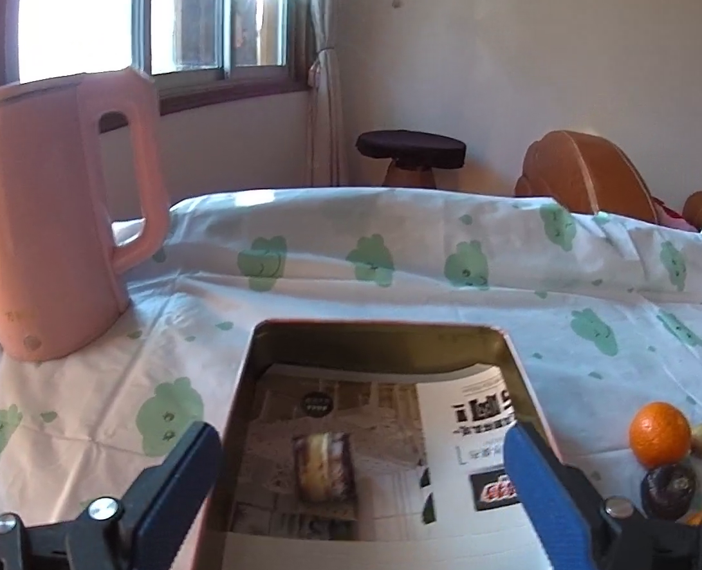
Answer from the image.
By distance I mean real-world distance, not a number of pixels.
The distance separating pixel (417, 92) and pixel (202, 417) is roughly 8.0 ft.
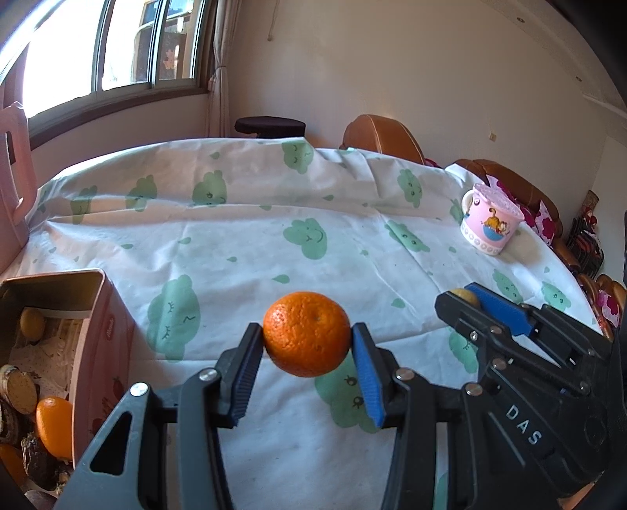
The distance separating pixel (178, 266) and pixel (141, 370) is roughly 0.3 ft.
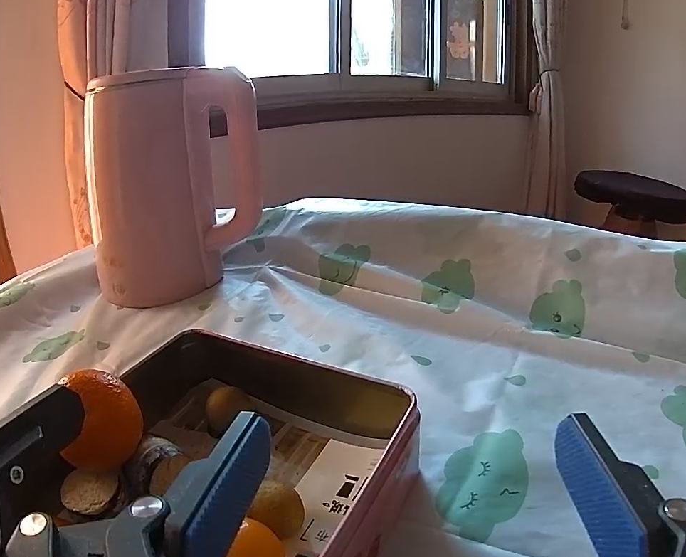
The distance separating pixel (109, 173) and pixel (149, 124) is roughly 0.2 ft.
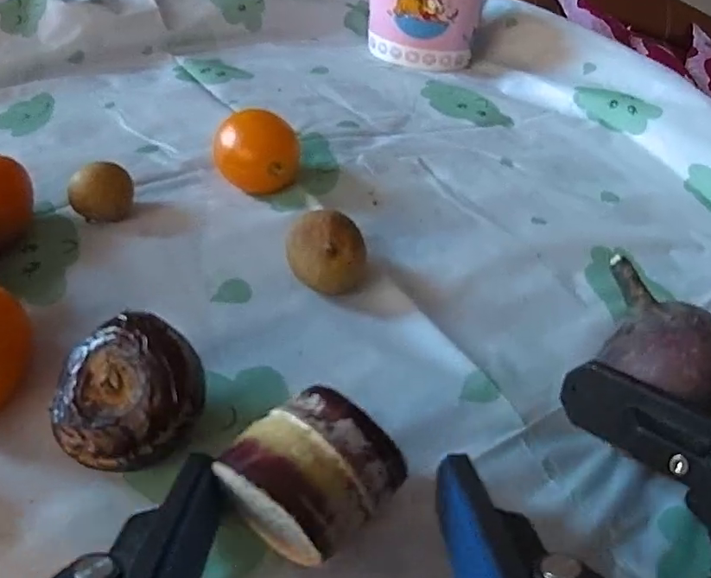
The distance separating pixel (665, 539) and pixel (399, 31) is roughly 1.2 ft.
